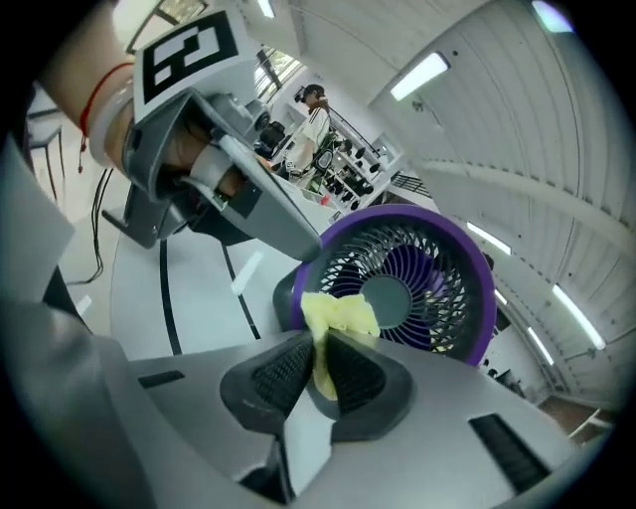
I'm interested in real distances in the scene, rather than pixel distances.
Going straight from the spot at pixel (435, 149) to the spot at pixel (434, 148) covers 3 cm.
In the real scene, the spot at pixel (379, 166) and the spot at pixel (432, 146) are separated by 126 cm, point to point.
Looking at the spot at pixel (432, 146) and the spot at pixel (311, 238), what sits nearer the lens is the spot at pixel (311, 238).
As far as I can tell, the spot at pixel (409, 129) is 235 cm from the camera.
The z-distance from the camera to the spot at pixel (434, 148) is 223 cm.
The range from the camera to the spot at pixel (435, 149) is 223 cm.
